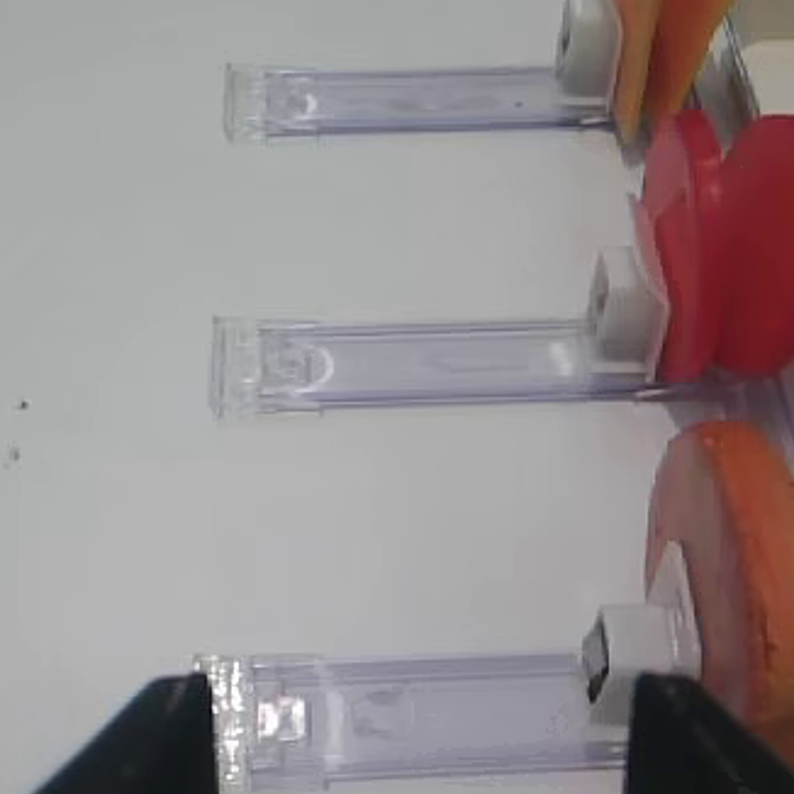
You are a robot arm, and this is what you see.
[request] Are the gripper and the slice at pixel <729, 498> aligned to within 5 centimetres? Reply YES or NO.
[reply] NO.
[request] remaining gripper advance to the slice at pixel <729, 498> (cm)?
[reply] About 13.3 centimetres, forward only.
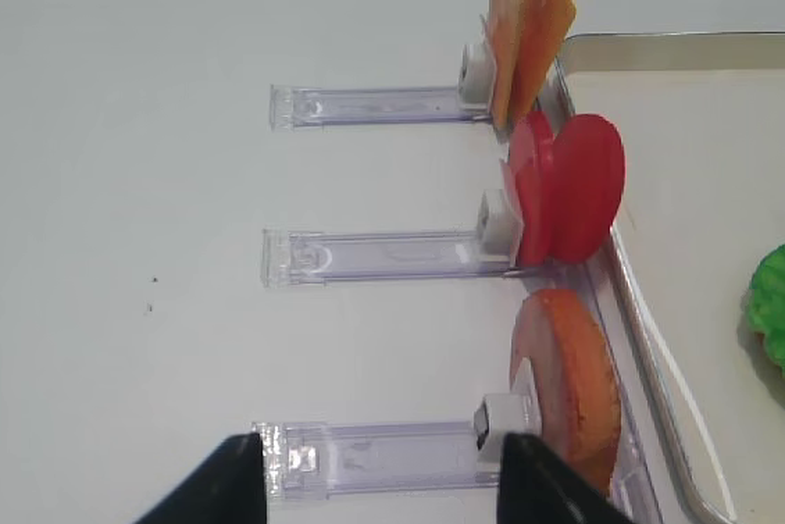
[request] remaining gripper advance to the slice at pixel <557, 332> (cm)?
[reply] About 13.3 centimetres, forward only.
